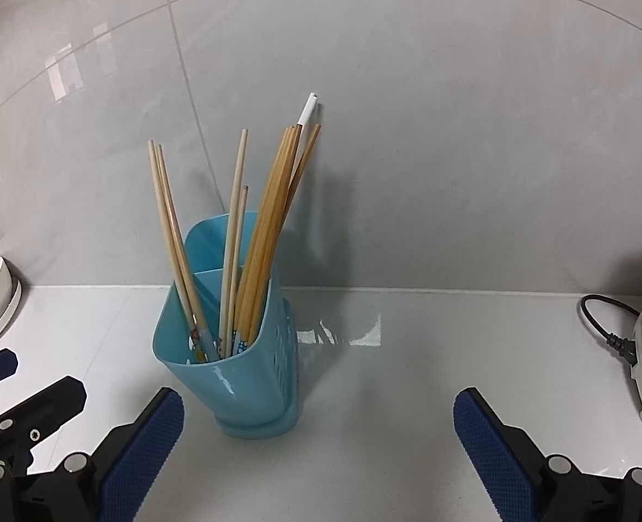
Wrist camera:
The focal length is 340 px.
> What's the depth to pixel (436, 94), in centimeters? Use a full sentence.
Measured from the camera, pixel (436, 94) is 23.6 centimeters away.
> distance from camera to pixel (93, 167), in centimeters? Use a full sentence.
The camera is separated from pixel (93, 167) by 31.4 centimeters.
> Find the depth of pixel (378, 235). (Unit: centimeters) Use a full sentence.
Seen from the camera, pixel (378, 235) lies at a depth of 34.0 centimeters.
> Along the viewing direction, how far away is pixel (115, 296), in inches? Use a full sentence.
The camera sees pixel (115, 296) at a depth of 17.3 inches.
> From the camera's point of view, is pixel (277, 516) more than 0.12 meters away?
Yes.
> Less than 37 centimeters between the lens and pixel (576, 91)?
Yes.
